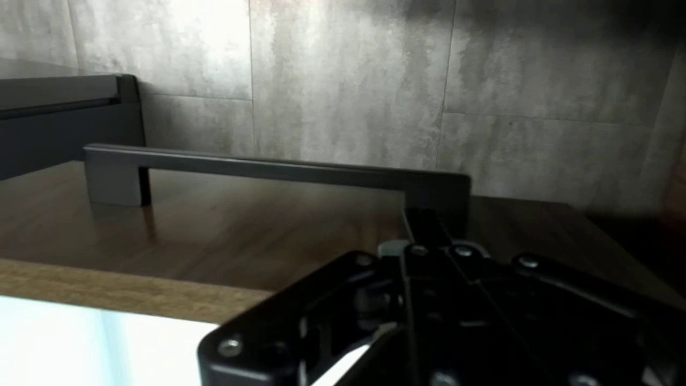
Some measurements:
Question: Which one's nearer, the spot at (x=581, y=194) or the dark bar handle located at (x=279, y=168)?
Answer: The dark bar handle located at (x=279, y=168)

Question: Which one's nearer, the spot at (x=207, y=302) or the spot at (x=365, y=75)?
Answer: The spot at (x=207, y=302)

Question: Determine the distance from the spot at (x=207, y=302) to the dark bar handle located at (x=279, y=168).
Answer: 8.2 cm

Question: the depth at the spot at (x=228, y=94)?
Answer: 96.4 cm

